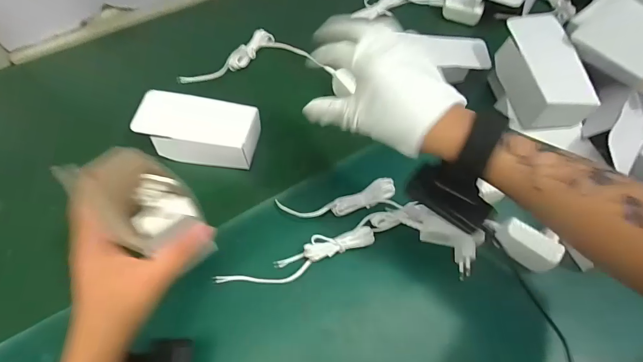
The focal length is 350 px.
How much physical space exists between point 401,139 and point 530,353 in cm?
24.5

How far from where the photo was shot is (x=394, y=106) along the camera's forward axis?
267mm

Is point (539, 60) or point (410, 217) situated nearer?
point (410, 217)

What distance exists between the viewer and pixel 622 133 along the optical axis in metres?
0.418

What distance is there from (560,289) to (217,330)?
1.169 ft

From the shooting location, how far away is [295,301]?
0.365 meters

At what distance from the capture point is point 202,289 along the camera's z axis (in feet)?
1.186

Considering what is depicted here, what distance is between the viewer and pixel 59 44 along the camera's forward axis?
562 millimetres

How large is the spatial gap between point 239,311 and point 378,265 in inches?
5.96

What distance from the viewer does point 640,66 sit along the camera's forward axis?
1.246ft

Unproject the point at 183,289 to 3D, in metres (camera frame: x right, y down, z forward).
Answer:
(-0.139, 0.109, 0.356)

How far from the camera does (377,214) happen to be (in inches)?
15.58

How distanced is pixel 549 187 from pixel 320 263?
221mm

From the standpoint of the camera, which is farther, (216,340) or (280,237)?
(280,237)

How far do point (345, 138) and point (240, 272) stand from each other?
209mm

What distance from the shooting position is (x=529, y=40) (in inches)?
18.51

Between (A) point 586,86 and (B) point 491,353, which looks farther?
(A) point 586,86

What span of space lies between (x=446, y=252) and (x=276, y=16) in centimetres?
46.5

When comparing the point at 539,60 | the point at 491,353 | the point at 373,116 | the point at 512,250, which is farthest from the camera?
the point at 539,60

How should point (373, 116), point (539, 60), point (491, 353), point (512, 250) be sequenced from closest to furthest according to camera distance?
point (373, 116), point (491, 353), point (512, 250), point (539, 60)

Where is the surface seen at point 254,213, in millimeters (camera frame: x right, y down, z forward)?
(-77, 37, 403)

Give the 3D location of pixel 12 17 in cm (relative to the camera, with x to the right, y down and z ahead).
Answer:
(-44.4, -23.6, 50.9)

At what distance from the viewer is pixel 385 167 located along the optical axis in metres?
0.434
